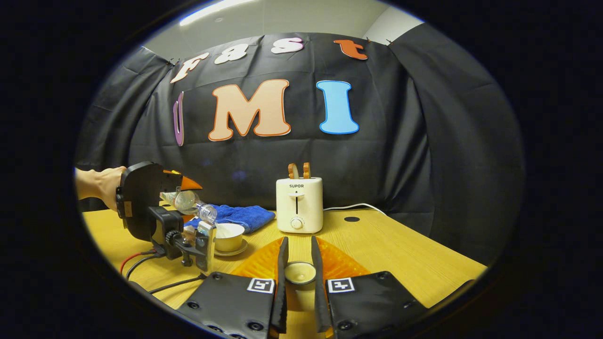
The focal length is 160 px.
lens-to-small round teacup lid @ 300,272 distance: 9.9 centimetres.
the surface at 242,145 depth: 59.7 centimetres.
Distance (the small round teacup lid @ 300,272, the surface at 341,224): 39.2 centimetres.
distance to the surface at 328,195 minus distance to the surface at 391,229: 26.1 centimetres.
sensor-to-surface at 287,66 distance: 57.1 centimetres.
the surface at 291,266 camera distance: 10.5 centimetres.
